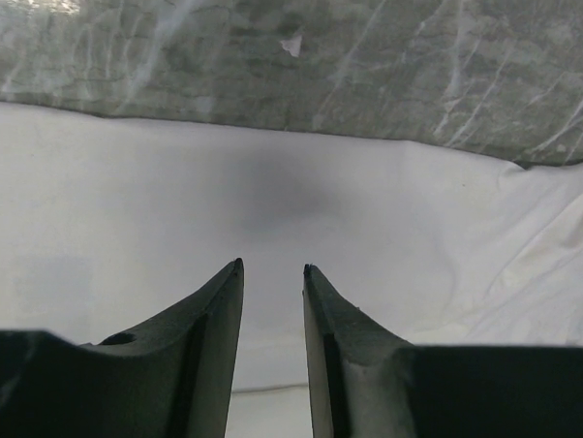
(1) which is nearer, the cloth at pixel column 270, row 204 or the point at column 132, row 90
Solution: The point at column 132, row 90.
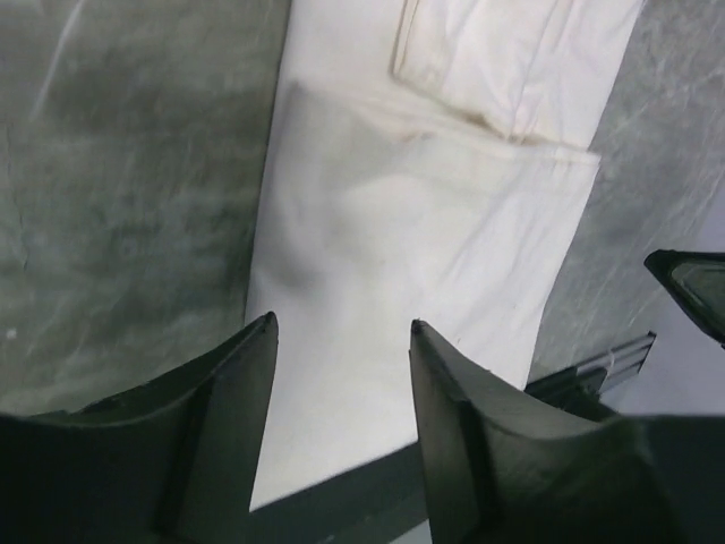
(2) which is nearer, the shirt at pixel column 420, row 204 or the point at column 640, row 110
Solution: The shirt at pixel column 420, row 204.
